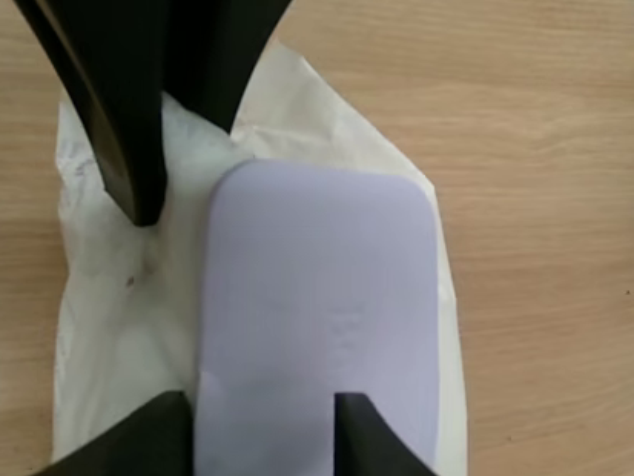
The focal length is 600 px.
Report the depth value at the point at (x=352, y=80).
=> 243 mm.
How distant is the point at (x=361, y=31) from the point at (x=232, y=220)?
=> 161 mm.
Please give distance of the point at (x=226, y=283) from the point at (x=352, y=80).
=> 152 mm.
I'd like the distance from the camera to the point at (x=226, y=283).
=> 113 mm.
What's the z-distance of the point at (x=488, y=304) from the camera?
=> 256 mm.
